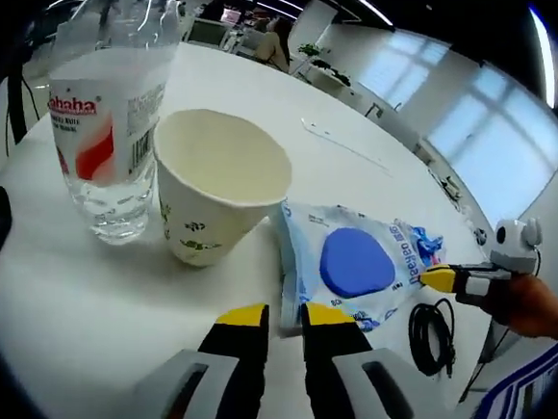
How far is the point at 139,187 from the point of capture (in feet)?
0.292

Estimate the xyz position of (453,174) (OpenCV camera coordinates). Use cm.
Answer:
(213.6, -45.0, 178.6)

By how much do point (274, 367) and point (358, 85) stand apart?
4.334m

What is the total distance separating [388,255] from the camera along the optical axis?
0.213 m

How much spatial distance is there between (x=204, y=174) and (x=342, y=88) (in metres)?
3.381

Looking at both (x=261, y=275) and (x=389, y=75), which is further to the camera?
(x=389, y=75)

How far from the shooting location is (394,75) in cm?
258.8

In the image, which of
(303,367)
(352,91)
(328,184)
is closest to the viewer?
(303,367)

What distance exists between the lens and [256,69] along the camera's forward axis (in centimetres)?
60.5

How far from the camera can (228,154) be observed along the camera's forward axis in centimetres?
11.5

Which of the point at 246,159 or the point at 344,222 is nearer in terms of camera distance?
the point at 246,159

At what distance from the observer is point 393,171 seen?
503mm

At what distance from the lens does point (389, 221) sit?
0.299 meters

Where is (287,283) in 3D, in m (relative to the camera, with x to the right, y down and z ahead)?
(0.006, 0.053, 0.138)

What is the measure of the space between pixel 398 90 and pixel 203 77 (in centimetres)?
352.9

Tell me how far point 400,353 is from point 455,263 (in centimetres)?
40.9

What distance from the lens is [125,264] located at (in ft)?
0.332

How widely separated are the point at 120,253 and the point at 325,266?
6.21 inches

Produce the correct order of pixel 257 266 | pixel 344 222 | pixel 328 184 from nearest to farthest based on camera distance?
pixel 257 266 → pixel 344 222 → pixel 328 184

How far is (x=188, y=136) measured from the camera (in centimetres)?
10.0

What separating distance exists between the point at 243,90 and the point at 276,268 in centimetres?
39.3

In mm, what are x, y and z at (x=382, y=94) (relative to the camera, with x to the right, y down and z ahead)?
(1797, -2043, 2838)
